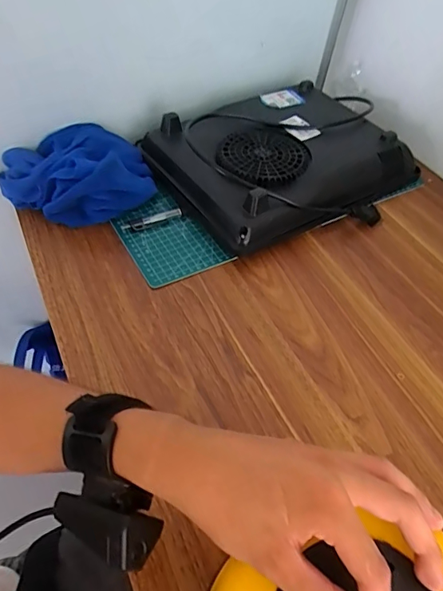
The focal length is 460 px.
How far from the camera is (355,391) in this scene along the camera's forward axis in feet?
1.520

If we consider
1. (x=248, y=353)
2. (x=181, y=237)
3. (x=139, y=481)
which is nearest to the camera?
(x=139, y=481)

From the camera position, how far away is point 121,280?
549mm

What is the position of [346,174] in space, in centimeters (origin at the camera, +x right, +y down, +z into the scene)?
(17.1, -16.6, 62.4)

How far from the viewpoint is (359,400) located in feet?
1.498

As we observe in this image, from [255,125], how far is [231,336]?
34.5cm

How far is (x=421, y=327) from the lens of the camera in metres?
0.514

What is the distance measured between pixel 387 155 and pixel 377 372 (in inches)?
13.64

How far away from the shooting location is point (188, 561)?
14.03 inches

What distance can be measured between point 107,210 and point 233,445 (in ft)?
1.427

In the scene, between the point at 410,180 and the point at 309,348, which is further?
the point at 410,180

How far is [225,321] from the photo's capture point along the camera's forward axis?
0.514 metres

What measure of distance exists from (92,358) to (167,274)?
13.7cm

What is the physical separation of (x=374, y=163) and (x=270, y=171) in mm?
163

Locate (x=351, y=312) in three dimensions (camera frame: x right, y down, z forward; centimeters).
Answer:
(15.0, 1.9, 52.6)

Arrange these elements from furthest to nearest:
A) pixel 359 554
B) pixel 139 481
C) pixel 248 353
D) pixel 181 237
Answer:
pixel 181 237
pixel 248 353
pixel 139 481
pixel 359 554

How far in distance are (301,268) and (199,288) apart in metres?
0.129

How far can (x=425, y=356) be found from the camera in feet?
1.612

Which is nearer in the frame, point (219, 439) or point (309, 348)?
point (219, 439)

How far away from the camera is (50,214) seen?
0.619m

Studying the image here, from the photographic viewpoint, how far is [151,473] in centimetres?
24.7

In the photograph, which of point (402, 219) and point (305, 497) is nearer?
point (305, 497)

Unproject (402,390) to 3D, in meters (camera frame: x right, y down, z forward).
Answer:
(0.186, 0.097, 0.467)
